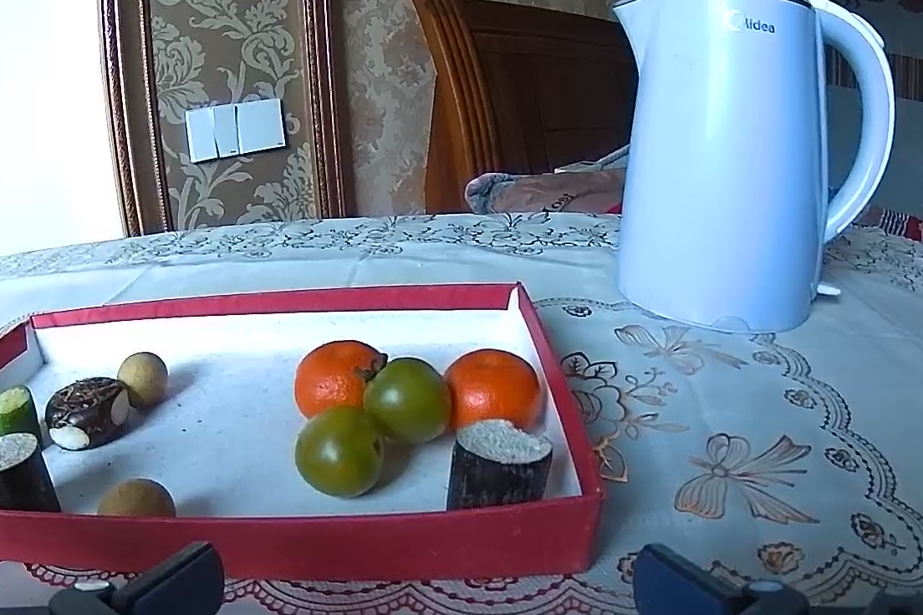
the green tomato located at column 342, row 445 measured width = 1.3in
